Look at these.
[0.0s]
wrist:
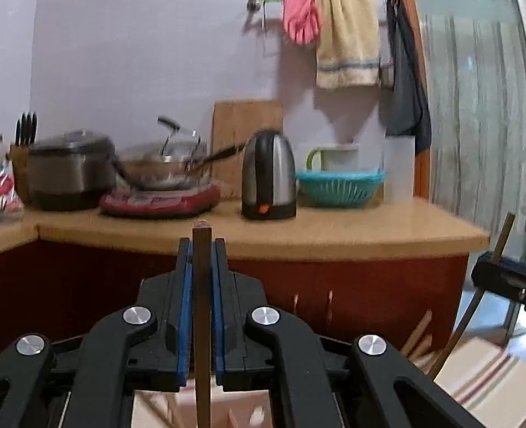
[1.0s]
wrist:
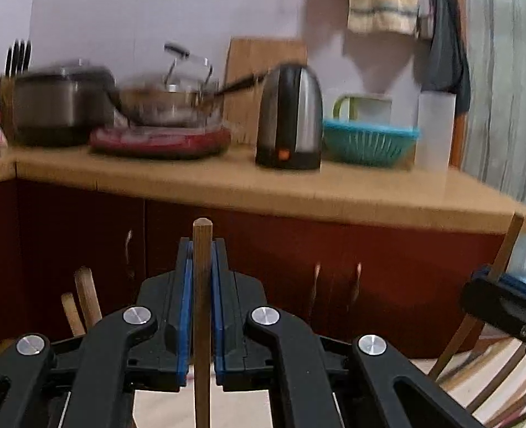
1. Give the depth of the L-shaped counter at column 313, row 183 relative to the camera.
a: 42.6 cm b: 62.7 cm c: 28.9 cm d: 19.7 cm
b
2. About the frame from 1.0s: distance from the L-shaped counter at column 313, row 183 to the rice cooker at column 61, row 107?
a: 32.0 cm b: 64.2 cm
b
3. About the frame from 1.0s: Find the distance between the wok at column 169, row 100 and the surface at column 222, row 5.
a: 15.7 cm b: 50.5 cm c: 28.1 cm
b
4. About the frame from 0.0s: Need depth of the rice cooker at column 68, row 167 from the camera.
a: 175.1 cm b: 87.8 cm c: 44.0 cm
b
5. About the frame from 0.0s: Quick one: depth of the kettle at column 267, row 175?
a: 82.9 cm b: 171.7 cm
a
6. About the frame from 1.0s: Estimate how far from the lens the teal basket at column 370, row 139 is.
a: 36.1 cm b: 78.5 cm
b
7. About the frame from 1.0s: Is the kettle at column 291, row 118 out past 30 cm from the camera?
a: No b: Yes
b
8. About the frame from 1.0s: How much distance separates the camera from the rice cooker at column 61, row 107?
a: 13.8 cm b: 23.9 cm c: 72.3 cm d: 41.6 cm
c
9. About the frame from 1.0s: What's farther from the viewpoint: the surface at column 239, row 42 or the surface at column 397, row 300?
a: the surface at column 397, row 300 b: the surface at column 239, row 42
b
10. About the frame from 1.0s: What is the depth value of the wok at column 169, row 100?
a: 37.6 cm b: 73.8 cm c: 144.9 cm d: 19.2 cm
b
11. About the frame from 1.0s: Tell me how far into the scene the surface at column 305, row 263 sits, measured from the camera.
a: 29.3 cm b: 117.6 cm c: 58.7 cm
c
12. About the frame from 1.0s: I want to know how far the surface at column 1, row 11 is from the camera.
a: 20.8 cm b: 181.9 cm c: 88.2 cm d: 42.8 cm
c
